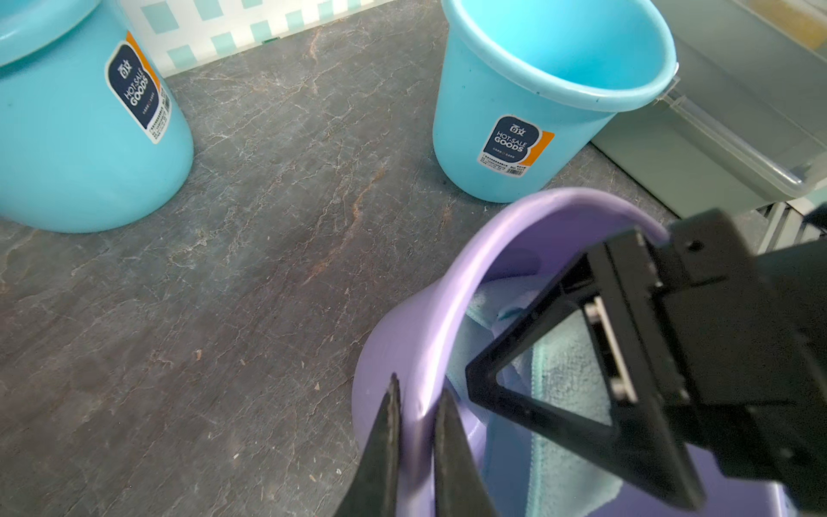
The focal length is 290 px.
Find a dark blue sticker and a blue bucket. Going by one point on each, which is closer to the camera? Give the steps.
Dark blue sticker: pixel (515, 135), depth ≈ 26.8 cm
Blue bucket: pixel (570, 56), depth ≈ 33.0 cm
Comparison: 26.8 < 33.0
Answer: dark blue sticker
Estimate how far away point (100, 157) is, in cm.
23.4
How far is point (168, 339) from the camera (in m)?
0.267
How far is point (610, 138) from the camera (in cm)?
43.1
